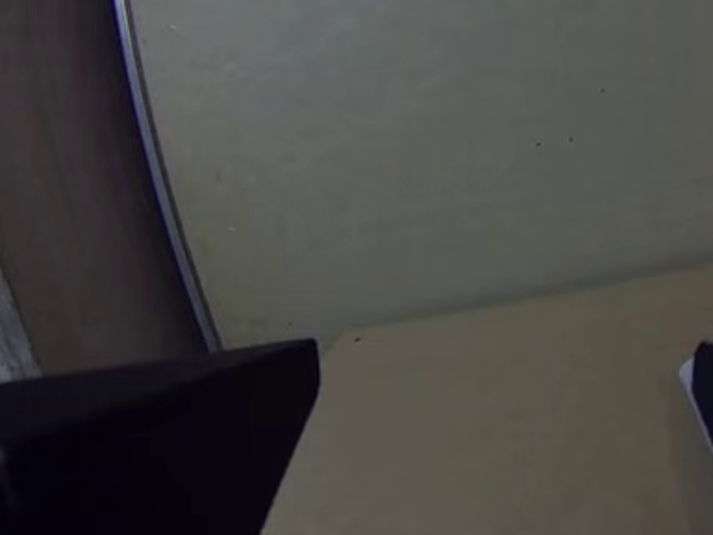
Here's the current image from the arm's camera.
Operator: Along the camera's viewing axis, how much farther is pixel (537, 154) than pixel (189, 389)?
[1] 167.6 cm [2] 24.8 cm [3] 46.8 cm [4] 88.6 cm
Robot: [3]
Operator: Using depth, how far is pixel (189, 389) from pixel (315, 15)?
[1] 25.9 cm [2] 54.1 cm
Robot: [2]
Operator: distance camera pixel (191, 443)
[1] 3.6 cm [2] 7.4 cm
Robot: [2]
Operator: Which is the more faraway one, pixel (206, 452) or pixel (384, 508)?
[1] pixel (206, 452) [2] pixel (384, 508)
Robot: [2]
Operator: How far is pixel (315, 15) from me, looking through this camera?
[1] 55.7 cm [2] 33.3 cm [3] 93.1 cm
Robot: [1]
